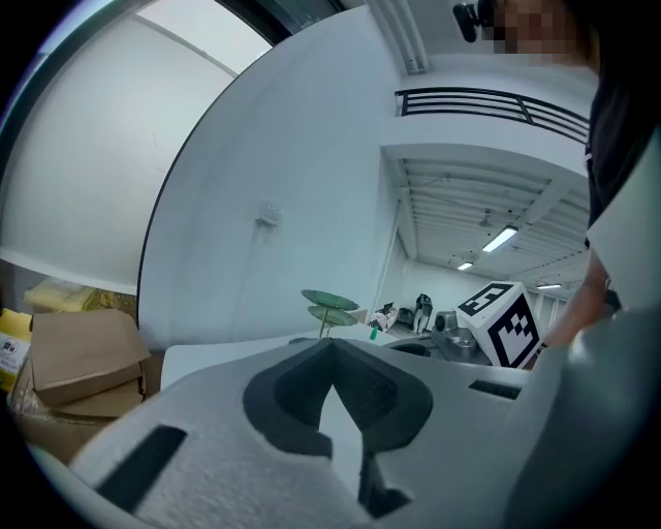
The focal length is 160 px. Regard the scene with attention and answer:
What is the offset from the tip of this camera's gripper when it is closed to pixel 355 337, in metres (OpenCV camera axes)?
(0.143, 0.390, 0.747)

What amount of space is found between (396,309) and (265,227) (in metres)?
5.279

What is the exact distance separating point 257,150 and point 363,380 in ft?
2.289

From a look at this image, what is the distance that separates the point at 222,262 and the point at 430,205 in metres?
3.053

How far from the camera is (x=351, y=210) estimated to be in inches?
44.51

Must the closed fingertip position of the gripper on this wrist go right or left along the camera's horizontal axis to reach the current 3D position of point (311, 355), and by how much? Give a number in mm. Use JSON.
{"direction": "left", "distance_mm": 19}

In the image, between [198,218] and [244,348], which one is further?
[244,348]

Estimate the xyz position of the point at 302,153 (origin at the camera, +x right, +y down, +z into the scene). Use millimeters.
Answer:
(-133, -518, 649)

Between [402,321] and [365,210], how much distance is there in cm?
510.4

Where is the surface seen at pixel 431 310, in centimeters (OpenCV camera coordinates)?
(342.4, 164.5, 462.2)

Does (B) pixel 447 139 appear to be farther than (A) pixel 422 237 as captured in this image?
No

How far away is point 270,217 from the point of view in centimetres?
58.4

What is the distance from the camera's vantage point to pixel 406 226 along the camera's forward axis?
3.091 m

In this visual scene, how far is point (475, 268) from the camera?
4.002 m

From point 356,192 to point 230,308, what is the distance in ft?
3.644

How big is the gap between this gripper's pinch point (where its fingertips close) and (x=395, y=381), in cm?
5.8

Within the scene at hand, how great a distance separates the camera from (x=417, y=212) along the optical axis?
2.809m

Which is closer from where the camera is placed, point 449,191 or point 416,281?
point 449,191

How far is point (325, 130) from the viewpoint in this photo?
72.5 centimetres

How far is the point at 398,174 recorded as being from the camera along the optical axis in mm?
1704

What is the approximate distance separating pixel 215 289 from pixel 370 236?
1387mm

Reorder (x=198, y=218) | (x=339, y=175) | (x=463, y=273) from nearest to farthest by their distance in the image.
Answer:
1. (x=198, y=218)
2. (x=339, y=175)
3. (x=463, y=273)

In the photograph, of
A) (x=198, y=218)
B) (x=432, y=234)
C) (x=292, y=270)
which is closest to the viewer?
(x=198, y=218)

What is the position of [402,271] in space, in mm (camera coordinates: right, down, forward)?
(2368, 302, 4841)

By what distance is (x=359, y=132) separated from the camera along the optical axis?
99.5 centimetres

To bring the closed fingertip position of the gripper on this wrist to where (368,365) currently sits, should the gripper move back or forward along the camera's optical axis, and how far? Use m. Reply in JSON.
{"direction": "back", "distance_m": 0.039}

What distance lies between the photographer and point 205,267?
1.425 feet
